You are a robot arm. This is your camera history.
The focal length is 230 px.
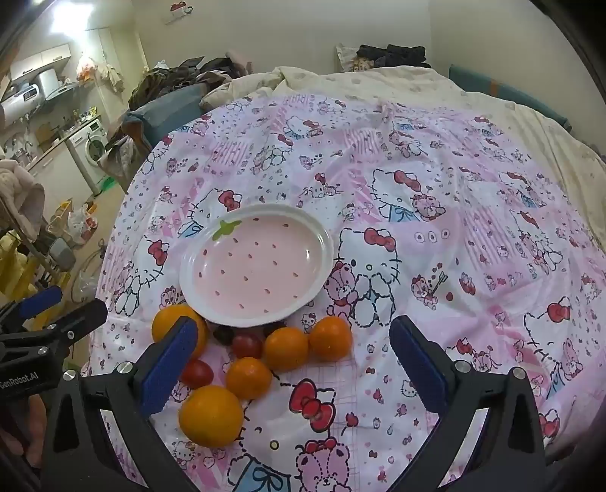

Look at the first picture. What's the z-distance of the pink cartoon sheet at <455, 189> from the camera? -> 30.1 centimetres from the camera.
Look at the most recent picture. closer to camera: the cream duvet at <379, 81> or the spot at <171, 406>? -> The spot at <171, 406> is closer to the camera.
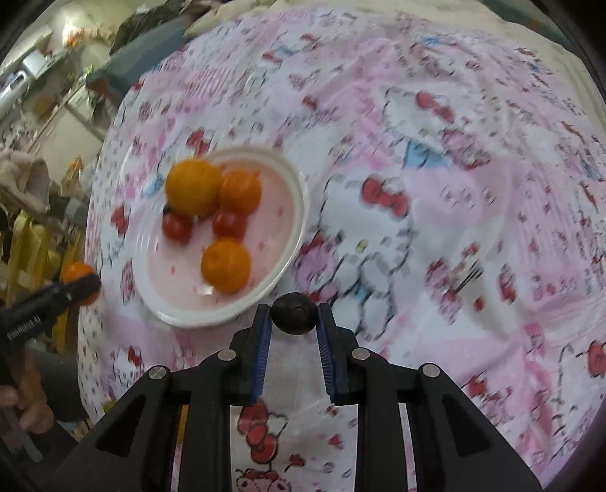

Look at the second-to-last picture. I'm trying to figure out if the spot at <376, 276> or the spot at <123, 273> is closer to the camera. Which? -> The spot at <376, 276>, it seems.
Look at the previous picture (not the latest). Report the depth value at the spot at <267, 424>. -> Around 17.2 centimetres.
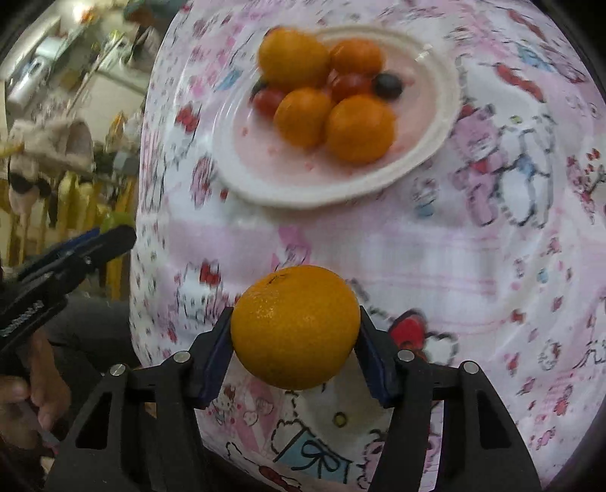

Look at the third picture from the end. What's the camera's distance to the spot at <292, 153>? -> 46.6 centimetres or so.
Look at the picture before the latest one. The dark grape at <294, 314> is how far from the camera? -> Maybe 12.0 centimetres.
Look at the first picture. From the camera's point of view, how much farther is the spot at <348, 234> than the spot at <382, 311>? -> By about 7.1 centimetres.
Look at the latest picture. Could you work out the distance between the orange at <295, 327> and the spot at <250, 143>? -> 16.0 centimetres or so.
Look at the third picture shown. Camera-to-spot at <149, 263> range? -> Estimated at 21.3 centimetres.
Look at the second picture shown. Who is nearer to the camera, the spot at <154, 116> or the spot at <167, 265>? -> The nearer one is the spot at <167, 265>.
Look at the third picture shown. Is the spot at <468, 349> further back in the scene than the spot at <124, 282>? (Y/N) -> N.
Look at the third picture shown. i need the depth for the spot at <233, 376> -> Looks like 15.6 centimetres.
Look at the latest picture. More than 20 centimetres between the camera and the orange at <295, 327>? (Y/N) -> N.
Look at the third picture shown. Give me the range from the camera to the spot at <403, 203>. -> Approximately 12.2 centimetres.
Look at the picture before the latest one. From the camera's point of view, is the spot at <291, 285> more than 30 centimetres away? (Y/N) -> N.
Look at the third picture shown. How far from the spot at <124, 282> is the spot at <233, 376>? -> About 145.4 centimetres.
